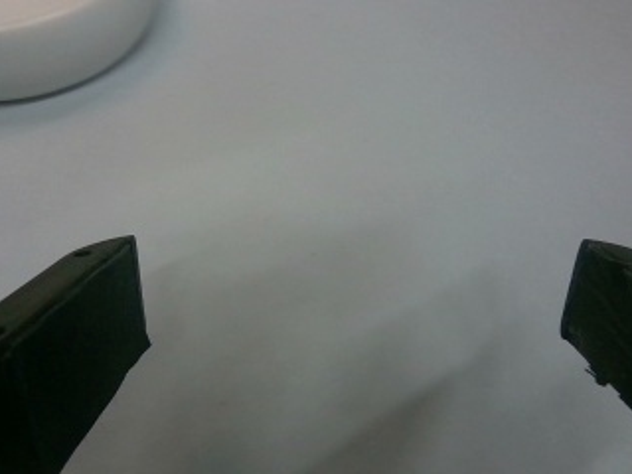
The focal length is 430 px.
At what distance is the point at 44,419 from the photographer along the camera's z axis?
61 millimetres

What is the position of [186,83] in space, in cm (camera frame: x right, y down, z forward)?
(-5.3, -6.3, 17.5)

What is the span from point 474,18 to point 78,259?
22.3 centimetres

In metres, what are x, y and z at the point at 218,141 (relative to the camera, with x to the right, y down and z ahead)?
(-0.037, -0.036, 0.161)

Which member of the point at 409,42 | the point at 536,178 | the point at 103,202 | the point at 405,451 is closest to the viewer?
the point at 405,451

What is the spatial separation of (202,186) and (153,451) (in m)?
0.08

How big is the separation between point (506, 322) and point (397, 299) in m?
0.04

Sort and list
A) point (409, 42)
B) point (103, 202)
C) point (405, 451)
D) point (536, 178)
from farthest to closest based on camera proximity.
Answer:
1. point (409, 42)
2. point (536, 178)
3. point (103, 202)
4. point (405, 451)

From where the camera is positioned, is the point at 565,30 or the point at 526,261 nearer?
the point at 526,261

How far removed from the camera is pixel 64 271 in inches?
2.88

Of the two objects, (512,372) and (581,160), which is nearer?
(512,372)

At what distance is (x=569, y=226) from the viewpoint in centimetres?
15.7

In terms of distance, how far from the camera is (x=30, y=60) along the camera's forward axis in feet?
0.48

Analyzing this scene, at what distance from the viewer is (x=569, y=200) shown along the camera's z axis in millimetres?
163

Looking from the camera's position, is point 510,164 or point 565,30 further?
point 565,30

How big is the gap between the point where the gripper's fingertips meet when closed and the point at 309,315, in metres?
0.03

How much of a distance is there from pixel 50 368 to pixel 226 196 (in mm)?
93

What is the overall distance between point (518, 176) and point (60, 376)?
0.532ft

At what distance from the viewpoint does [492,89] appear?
192 mm

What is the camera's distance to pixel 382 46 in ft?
0.66

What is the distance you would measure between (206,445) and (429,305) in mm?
76

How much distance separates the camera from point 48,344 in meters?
0.06

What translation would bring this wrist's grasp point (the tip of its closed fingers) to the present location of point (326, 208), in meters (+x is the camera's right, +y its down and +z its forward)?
(-0.005, -0.018, 0.037)

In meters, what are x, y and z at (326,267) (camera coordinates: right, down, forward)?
(0.003, 0.010, 0.138)

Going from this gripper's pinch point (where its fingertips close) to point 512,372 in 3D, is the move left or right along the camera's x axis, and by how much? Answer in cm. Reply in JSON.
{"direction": "right", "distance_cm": 5.0}

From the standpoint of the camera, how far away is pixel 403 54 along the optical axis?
7.85 inches

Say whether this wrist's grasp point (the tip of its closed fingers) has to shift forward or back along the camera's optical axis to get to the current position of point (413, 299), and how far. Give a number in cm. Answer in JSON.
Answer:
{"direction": "forward", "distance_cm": 2.2}
